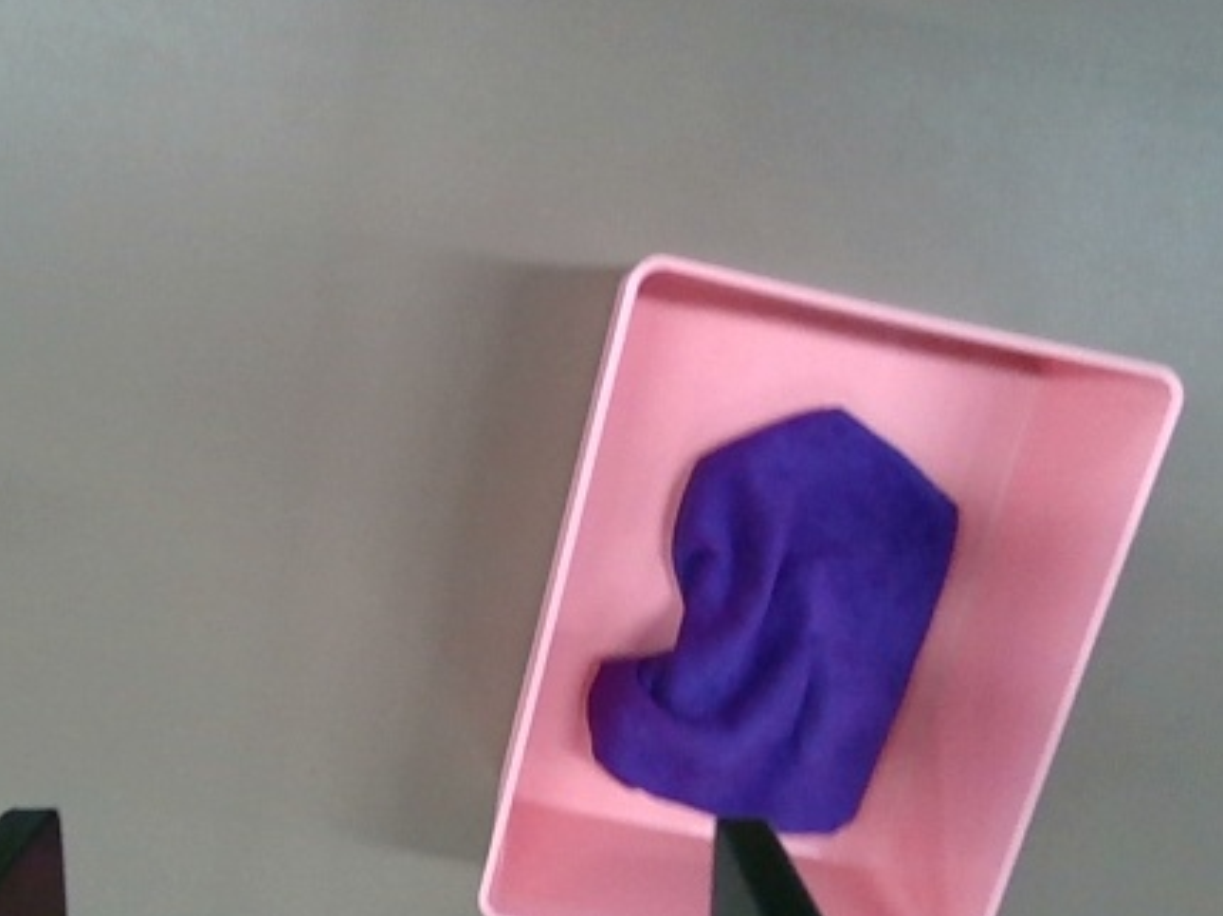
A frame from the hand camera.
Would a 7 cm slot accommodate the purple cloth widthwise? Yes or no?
no
